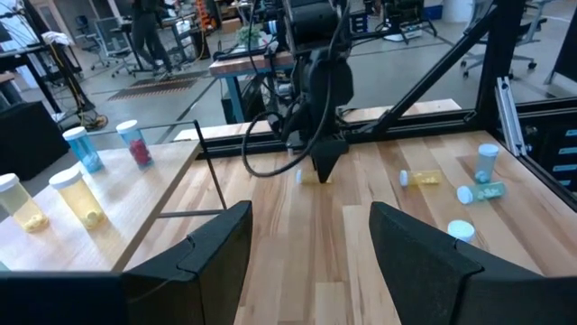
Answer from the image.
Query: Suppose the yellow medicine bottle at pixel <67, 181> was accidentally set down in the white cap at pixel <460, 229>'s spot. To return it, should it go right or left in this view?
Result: left
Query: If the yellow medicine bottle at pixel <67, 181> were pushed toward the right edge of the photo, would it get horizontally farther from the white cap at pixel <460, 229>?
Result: no
